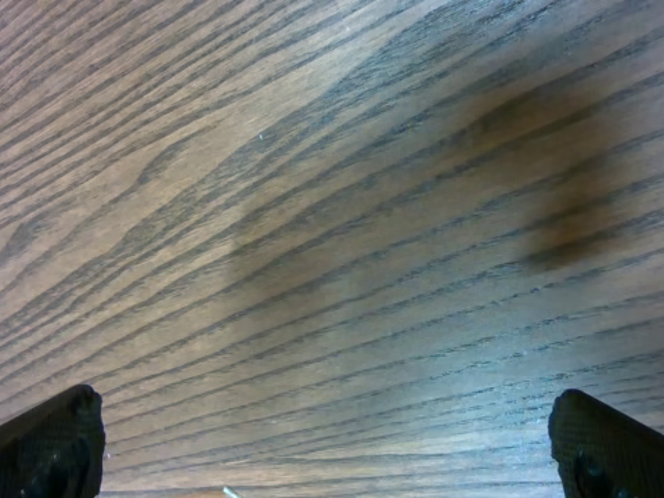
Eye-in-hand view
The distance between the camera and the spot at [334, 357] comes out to 15 centimetres.
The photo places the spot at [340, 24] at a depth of 11 centimetres.
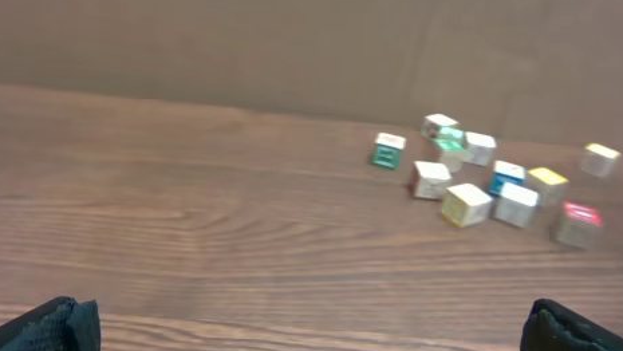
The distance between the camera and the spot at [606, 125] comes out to 65 centimetres.
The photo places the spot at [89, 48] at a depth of 60 centimetres.
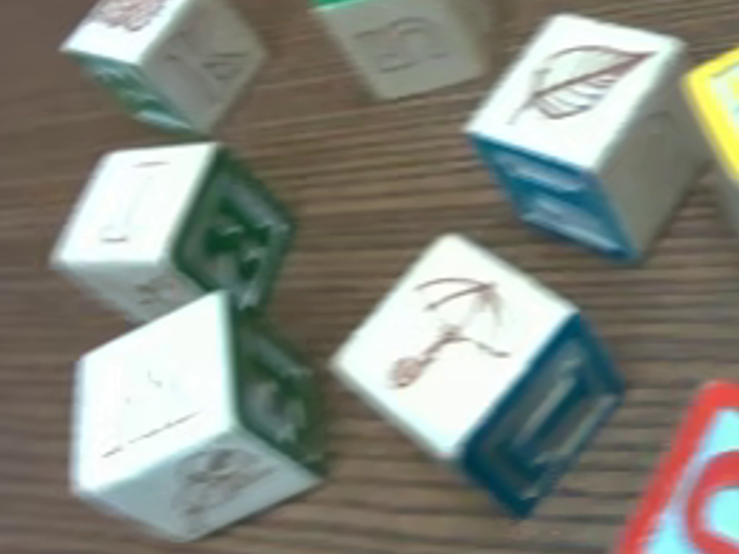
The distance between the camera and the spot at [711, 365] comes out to 15 centimetres.
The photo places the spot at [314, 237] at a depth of 22 centimetres.
